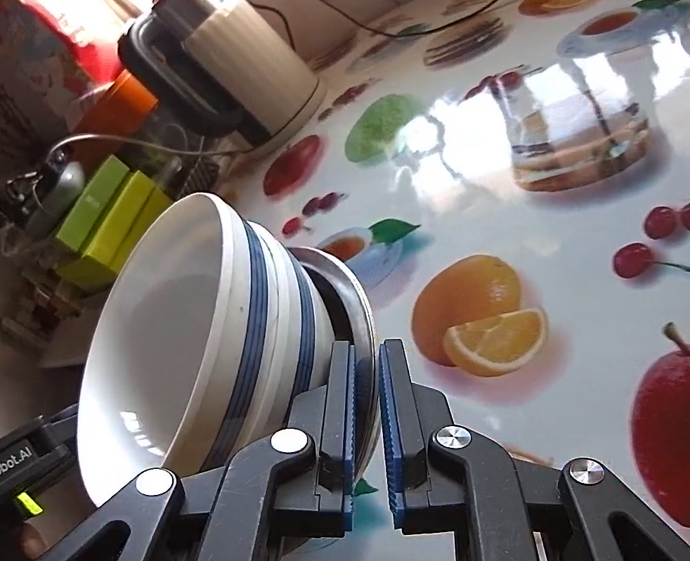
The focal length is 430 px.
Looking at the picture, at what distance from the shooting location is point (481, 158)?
0.893ft

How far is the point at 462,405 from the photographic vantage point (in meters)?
0.197

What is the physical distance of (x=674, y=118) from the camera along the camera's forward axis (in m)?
0.181

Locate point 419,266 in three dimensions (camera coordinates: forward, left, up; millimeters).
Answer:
(262, -45, 9)

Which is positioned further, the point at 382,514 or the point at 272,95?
the point at 272,95

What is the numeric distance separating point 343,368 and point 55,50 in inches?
28.83

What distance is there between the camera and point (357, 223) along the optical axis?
0.324 meters

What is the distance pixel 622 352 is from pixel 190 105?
0.431m

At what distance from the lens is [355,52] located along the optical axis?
1.762ft

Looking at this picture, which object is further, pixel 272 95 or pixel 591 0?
pixel 272 95

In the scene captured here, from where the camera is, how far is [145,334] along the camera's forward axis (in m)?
0.173

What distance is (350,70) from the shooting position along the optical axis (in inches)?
20.01

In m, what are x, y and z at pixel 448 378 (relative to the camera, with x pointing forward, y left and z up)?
(0.209, -0.051, -0.050)

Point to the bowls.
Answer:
[202,326]

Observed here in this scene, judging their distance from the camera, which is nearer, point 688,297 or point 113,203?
point 688,297

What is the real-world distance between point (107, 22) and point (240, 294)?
74.7 cm

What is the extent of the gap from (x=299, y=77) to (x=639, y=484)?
517mm

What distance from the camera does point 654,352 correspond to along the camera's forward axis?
145 mm
